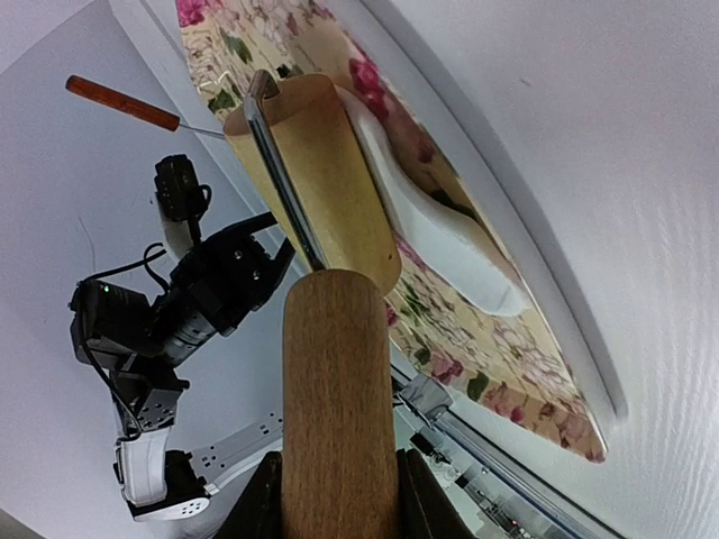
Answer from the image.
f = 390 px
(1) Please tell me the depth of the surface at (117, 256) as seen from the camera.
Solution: Approx. 60.0 cm.
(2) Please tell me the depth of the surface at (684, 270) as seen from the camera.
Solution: Approx. 6.4 cm.
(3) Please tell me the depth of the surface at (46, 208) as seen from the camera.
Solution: Approx. 52.4 cm.
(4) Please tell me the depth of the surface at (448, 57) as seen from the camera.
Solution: Approx. 8.2 cm.
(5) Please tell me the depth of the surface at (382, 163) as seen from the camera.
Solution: Approx. 13.1 cm.
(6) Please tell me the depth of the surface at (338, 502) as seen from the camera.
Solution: Approx. 6.6 cm.
